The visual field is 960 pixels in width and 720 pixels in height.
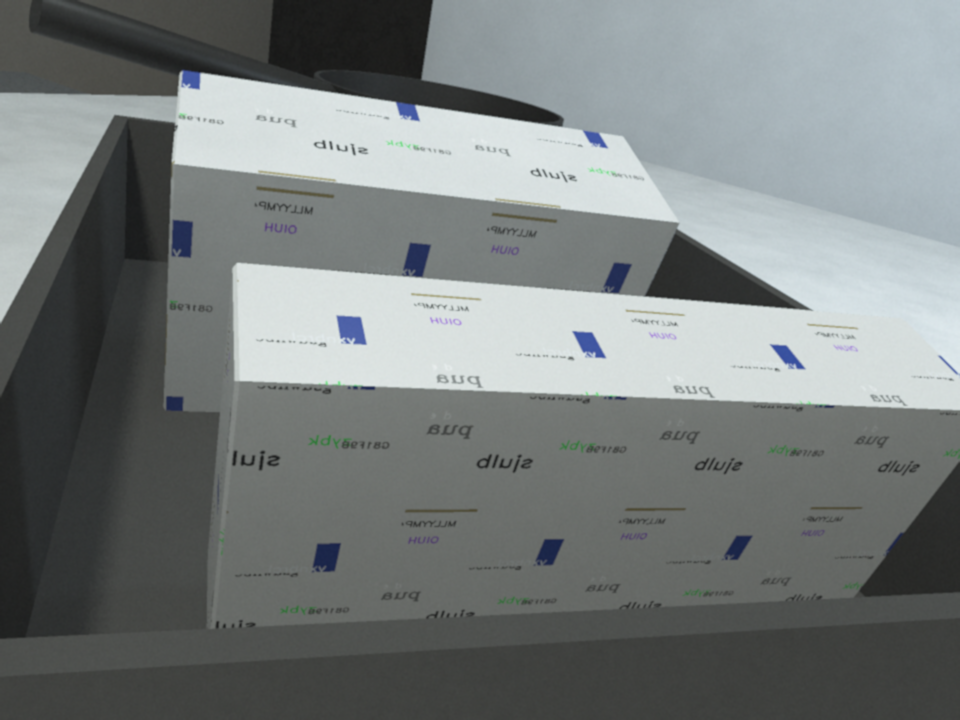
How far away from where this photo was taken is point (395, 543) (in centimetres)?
18.5

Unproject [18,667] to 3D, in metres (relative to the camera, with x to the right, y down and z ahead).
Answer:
(-0.056, 0.037, 0.105)

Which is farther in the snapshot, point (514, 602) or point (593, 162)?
point (593, 162)

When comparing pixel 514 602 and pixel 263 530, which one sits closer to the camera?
pixel 263 530

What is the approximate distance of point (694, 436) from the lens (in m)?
0.18

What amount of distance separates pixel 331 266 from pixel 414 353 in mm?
126

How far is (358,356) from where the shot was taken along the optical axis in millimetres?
162

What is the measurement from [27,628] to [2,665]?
0.12 metres

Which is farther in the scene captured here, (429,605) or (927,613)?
(429,605)

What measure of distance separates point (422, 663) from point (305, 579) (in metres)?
0.07

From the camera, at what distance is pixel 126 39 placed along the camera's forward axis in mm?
443

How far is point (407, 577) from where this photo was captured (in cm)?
19.3

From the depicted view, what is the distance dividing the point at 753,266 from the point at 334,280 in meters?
0.59

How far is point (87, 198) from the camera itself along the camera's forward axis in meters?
0.29

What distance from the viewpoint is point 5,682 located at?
10.3cm

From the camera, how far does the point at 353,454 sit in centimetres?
16.6

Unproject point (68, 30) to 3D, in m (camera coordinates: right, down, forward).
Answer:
(-0.203, -0.163, 0.427)

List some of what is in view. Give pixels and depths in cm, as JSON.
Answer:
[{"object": "box", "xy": [556, 450], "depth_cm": 17.8}]
